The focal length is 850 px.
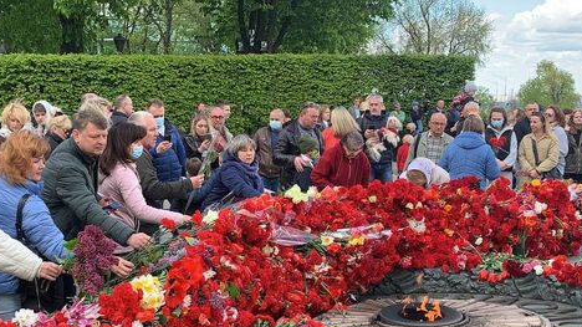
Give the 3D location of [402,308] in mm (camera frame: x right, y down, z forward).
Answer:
(739, 969, 5667)

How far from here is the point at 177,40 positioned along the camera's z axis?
4582 centimetres

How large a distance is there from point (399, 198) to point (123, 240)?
2.66 metres

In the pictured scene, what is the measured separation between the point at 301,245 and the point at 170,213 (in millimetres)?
954

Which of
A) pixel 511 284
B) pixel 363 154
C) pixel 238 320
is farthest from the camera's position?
pixel 363 154

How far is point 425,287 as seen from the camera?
6.75 metres

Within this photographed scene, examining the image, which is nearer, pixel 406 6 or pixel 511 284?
pixel 511 284

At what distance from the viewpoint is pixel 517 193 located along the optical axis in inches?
322

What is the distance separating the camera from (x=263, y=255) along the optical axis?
545 centimetres

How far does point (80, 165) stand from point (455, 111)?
9032 mm

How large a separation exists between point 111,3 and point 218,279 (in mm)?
17570

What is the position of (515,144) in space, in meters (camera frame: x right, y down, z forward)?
(2.82, -0.23, 10.94)

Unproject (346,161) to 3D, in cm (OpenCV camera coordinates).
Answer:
(51, -2, 795)

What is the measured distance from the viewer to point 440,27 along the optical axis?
4943 cm

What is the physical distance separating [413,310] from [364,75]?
1960cm

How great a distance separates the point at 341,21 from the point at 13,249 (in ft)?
74.3

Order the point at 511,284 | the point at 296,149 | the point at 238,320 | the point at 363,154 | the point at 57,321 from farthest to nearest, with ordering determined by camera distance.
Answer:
the point at 296,149, the point at 363,154, the point at 511,284, the point at 238,320, the point at 57,321

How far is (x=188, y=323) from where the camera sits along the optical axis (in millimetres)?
4323

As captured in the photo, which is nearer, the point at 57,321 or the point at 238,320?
the point at 57,321

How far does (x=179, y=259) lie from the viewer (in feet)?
15.7

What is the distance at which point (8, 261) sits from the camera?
4372mm

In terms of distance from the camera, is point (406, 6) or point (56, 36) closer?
point (56, 36)

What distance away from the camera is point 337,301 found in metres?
6.09
